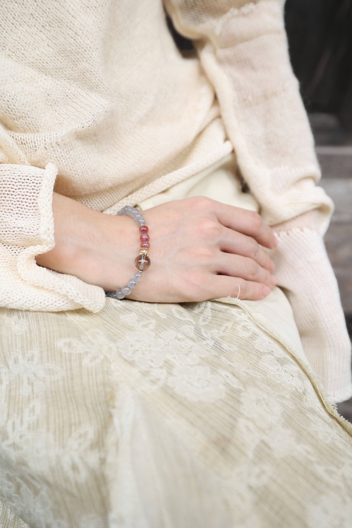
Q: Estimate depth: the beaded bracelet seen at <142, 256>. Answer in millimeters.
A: 310 millimeters
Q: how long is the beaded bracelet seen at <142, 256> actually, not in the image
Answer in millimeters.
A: 62 millimeters
